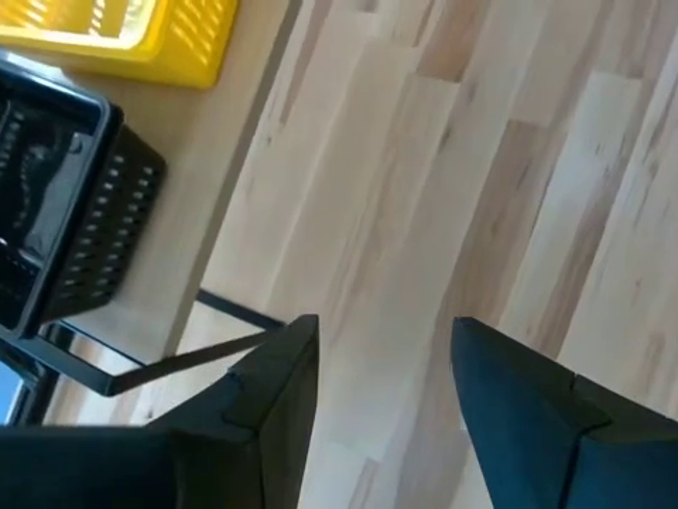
Moving sideways, through which edge could the yellow basket @ column 143, row 40 leave the frame after the shorter trip: right or left? -> left
If one arm comes in from the left edge of the photo and another from the right, which arm is farther from the yellow basket @ column 143, row 40, left or right? -> right
